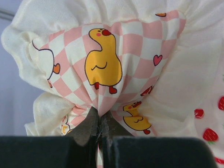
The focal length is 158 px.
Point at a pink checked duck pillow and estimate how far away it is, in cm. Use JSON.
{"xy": [105, 62], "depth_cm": 10.9}
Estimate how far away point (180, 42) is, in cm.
14.6
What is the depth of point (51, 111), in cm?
15.1
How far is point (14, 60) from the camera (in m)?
0.635
